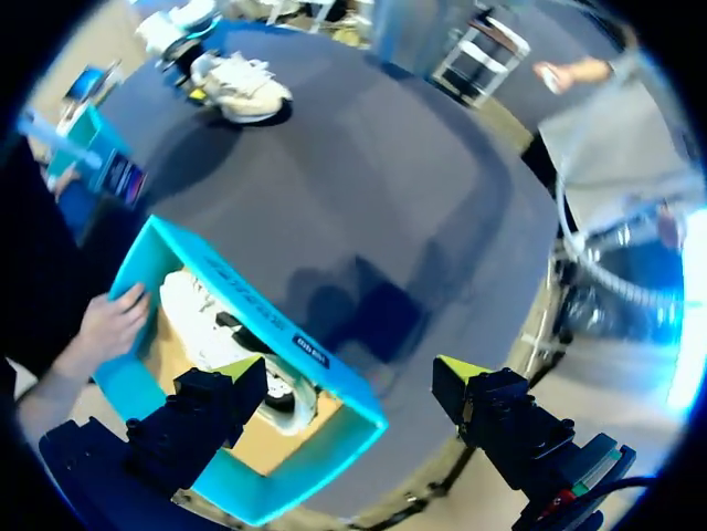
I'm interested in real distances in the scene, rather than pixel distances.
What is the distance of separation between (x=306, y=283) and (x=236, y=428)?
0.293 metres

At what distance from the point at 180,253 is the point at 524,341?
181.5 cm

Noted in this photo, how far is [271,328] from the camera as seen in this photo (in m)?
0.241

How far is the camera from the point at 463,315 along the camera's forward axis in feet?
1.256

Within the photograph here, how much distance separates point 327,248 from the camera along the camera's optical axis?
14.42 inches

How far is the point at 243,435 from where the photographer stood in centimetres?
30.6

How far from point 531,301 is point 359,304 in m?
0.397

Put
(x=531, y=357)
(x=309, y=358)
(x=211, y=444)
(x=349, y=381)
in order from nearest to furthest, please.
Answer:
1. (x=211, y=444)
2. (x=309, y=358)
3. (x=349, y=381)
4. (x=531, y=357)

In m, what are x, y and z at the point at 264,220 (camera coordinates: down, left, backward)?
(-0.082, 0.143, -0.359)

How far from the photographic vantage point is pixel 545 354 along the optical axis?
122.7cm

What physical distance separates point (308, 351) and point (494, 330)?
1.162 ft

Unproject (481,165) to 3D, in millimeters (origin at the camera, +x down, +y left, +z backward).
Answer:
(-237, -290, -429)

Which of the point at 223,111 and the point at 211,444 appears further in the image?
the point at 223,111

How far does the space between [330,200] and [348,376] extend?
0.273 metres

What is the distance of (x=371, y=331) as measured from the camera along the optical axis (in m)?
0.360

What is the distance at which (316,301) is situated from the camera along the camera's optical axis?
355 millimetres

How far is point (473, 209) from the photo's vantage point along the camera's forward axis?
1.346 feet

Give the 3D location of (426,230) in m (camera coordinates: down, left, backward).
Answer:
(-0.070, -0.131, -0.391)

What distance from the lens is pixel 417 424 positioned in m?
0.351

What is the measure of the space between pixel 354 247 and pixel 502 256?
0.307 metres

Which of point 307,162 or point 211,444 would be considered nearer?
point 211,444

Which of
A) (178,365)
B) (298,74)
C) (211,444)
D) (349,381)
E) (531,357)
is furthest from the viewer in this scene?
(531,357)

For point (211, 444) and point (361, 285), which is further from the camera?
point (361, 285)
